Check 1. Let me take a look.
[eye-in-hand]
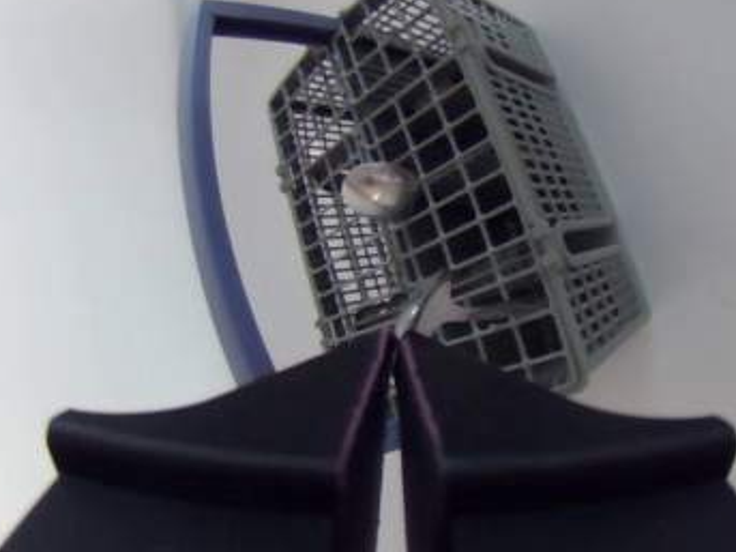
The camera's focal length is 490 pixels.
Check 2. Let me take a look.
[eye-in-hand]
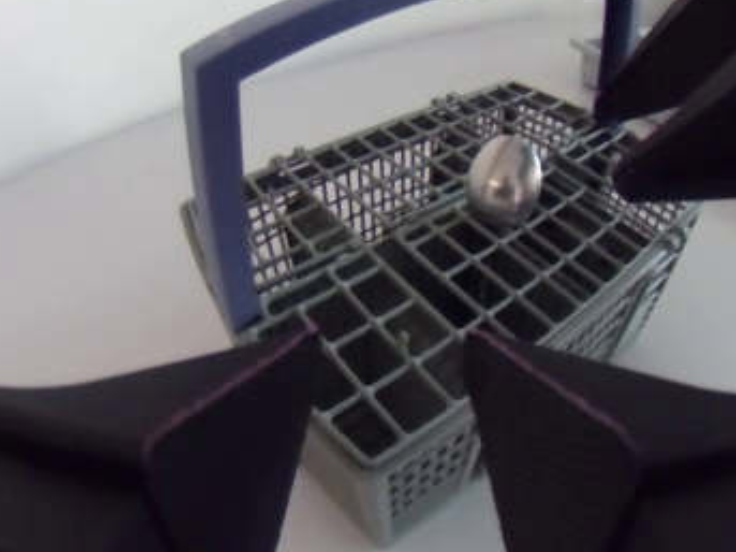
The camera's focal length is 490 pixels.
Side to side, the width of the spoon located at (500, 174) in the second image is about 1 inch.
